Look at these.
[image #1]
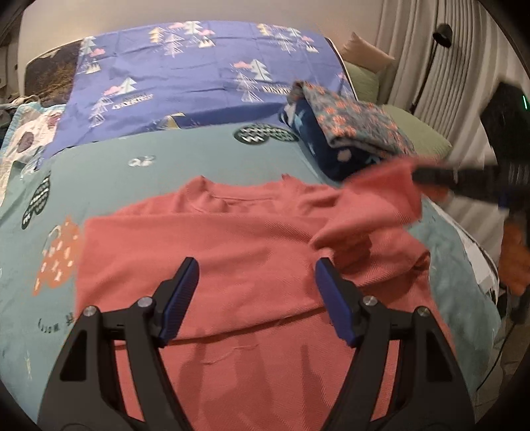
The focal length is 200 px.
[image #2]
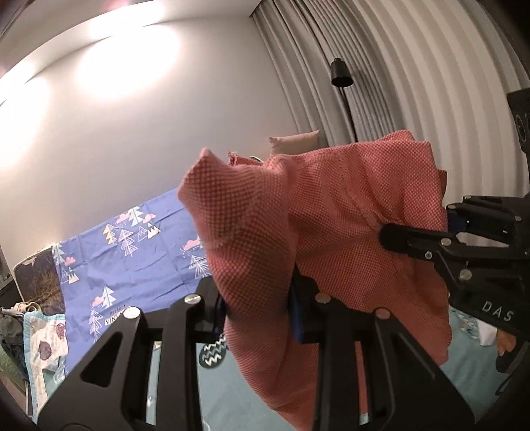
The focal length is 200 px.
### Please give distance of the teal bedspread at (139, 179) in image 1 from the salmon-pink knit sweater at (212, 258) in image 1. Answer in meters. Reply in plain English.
0.174 metres

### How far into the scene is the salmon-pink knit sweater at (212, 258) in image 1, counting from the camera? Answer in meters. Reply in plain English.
Close to 0.179 metres.

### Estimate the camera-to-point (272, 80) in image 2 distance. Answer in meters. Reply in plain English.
Close to 1.498 metres.

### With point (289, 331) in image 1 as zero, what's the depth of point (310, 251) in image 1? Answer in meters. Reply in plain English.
Roughly 0.058 metres.

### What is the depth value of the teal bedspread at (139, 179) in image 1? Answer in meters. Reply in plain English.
0.257 metres, roughly.

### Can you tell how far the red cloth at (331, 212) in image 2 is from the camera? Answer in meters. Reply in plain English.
Close to 0.101 metres.

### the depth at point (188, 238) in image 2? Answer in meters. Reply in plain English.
0.957 metres, roughly.

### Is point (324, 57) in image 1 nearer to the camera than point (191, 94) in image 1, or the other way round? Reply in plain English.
Going with point (191, 94) in image 1.

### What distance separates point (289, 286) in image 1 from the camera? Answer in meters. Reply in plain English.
Estimated at 0.171 metres.

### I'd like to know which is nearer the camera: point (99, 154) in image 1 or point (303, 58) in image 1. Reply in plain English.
Pretty sure it's point (99, 154) in image 1.

